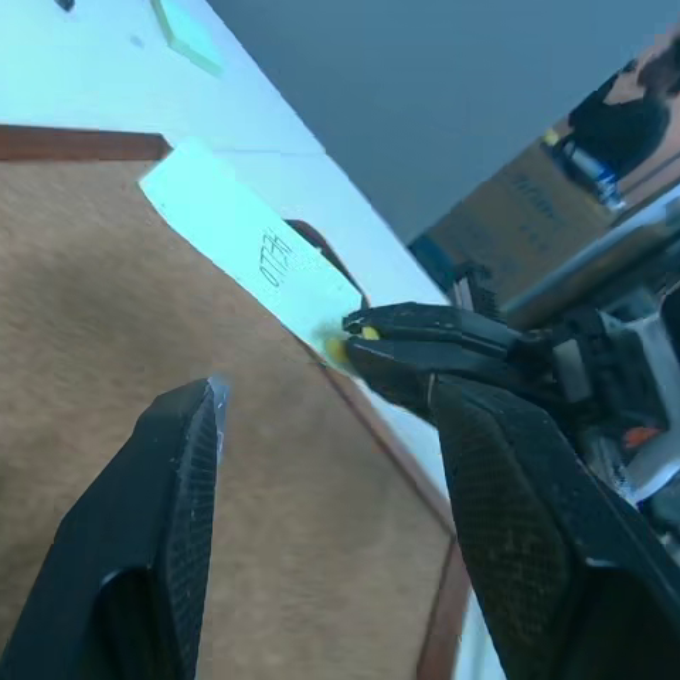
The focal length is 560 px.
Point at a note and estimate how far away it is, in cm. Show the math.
Pixel: (240, 241)
Opposite edges: (162, 160), (340, 326)
Size in the image = √((340 − 162)² + (326 − 160)²) = 243 px
Real size ≈ 6.9 cm
Distance = focal length × real size ÷ size in the image = 560 × 6.9 ÷ 243 = 15.9 cm
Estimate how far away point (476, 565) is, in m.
0.08
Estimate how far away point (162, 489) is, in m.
0.07
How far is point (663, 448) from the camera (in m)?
0.16
